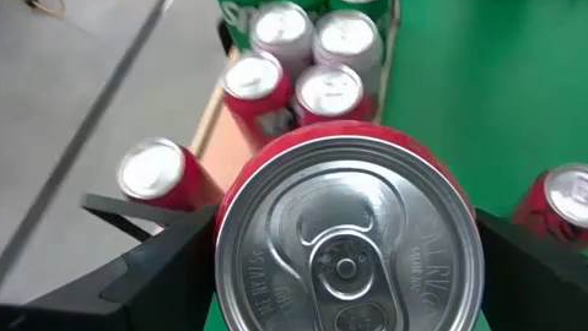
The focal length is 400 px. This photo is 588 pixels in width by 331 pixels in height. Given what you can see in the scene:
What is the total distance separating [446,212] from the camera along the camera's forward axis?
7.8 centimetres

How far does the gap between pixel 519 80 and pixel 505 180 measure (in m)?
0.15

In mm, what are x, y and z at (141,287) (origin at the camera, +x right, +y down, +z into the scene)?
(-24, 19, 64)

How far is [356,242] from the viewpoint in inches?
3.14

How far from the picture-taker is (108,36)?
1.98 metres

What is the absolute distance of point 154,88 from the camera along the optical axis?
1752mm

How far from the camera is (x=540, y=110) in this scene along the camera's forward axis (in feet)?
1.54

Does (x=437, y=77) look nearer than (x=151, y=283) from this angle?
No

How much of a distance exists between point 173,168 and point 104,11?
2.12 metres

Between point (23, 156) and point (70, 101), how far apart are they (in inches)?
12.03

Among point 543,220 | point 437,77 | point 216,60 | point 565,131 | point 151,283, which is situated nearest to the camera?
point 151,283

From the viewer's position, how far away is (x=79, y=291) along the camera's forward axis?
62 mm

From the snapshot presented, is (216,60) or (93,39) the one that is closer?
(216,60)

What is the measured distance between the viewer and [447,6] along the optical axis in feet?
1.89

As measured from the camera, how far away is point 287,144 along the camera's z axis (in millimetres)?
84

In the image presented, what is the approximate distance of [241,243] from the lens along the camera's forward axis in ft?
0.27

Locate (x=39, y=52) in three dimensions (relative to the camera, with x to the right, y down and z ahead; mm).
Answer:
(-1284, -575, 2013)

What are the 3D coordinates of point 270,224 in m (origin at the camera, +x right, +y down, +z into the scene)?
(-0.005, 0.012, 0.082)

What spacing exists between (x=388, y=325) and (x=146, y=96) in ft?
5.96

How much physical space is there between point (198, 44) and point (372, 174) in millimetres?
1895

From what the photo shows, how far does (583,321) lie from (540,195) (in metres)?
0.29

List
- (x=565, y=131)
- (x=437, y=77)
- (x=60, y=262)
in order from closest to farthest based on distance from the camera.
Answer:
(x=565, y=131) < (x=437, y=77) < (x=60, y=262)
